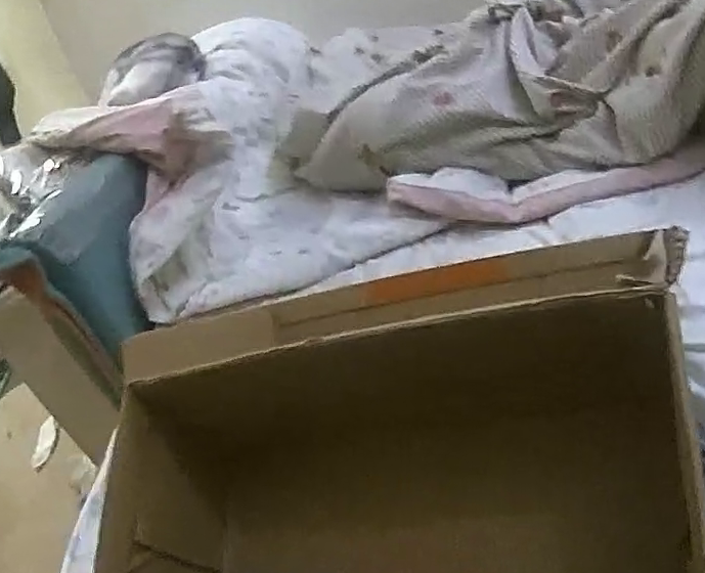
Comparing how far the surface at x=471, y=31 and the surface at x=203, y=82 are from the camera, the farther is the surface at x=203, y=82.
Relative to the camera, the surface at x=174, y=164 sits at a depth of 800 millimetres.
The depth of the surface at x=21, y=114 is 3121 millimetres.
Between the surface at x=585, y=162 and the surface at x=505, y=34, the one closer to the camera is the surface at x=585, y=162.
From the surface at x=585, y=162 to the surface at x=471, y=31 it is 286 millimetres.
